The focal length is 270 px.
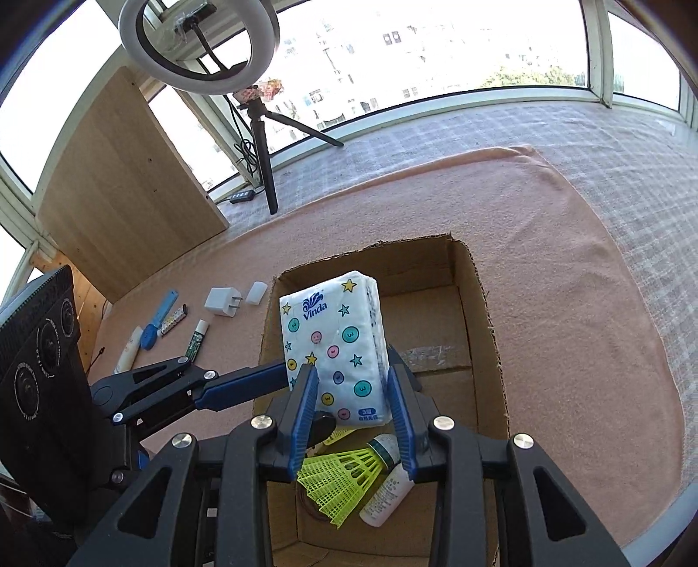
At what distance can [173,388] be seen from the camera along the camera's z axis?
117 mm

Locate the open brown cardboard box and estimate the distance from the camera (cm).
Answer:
(489,331), 15.2 cm

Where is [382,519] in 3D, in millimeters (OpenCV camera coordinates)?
(22, 154, 144)

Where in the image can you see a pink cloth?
(567, 305)

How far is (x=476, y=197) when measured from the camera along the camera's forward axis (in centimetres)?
28.4

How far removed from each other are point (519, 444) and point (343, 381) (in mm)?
79

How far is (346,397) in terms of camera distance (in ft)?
0.382

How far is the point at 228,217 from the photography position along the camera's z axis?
0.490 meters

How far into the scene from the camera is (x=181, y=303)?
1.350 feet

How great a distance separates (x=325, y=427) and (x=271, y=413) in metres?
0.038

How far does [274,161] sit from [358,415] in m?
0.557

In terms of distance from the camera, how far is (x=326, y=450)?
0.683 feet

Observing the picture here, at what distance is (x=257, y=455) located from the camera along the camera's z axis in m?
0.064

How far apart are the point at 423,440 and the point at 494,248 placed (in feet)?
0.774

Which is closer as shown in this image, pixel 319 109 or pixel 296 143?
pixel 319 109

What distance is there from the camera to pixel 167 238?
46.3cm

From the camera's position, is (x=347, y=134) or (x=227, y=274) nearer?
(x=227, y=274)

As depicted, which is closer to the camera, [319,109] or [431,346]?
[431,346]

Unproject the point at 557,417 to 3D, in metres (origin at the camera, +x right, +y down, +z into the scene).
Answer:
(0.167, 0.093, 0.154)

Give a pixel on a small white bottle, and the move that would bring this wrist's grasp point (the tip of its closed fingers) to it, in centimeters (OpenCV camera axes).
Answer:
[388,497], offset (2.6, 10.1, 2.2)
